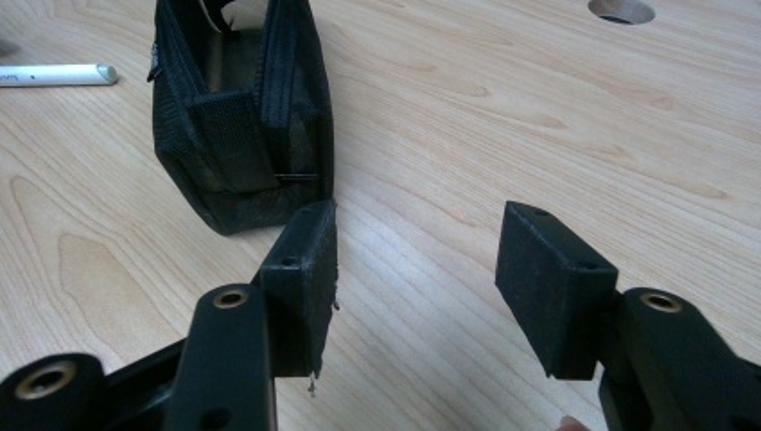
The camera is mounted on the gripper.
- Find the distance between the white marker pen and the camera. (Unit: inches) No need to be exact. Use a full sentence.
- The white marker pen has a depth from the camera of 10 in.
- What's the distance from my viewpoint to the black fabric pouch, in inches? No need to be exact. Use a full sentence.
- The black fabric pouch appears at a camera distance of 5 in.
